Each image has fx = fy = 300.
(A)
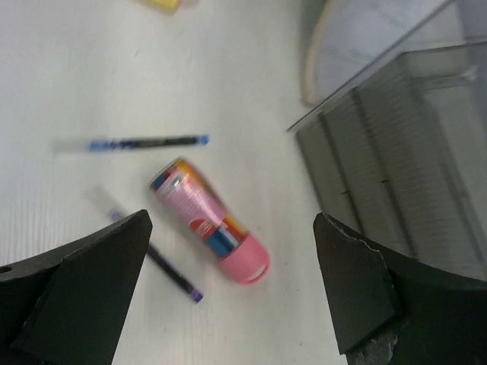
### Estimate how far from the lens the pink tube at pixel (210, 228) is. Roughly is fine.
Approx. 26 centimetres.

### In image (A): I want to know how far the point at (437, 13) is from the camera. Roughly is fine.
Approx. 52 centimetres.

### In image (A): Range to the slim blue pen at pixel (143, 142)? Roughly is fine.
Approx. 29 centimetres.

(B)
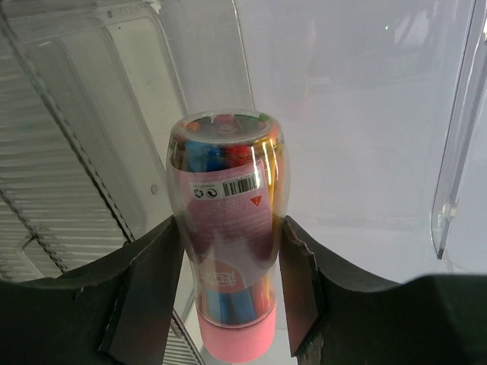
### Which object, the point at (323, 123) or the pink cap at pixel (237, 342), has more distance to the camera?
The point at (323, 123).

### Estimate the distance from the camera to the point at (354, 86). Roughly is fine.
Approx. 23 centimetres.

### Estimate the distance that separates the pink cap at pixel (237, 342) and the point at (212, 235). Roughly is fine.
Approx. 6 centimetres.

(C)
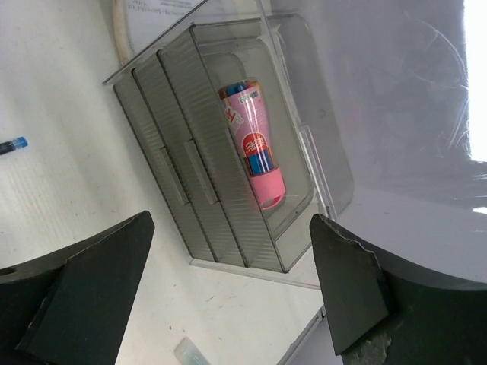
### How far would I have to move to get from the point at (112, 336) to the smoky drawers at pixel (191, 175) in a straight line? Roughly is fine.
Approx. 23 centimetres.

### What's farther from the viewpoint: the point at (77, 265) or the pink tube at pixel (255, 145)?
The pink tube at pixel (255, 145).

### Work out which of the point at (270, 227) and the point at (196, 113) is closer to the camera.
The point at (196, 113).

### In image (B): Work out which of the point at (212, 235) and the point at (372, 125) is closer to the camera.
The point at (212, 235).

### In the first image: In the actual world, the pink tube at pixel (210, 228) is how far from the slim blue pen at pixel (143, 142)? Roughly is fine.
Approx. 11 centimetres.

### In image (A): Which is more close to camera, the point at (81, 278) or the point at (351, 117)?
The point at (81, 278).

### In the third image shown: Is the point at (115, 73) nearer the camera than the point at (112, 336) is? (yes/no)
No.

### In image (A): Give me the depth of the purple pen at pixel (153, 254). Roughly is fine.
Approx. 27 centimetres.

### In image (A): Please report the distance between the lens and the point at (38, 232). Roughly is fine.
Approx. 25 centimetres.

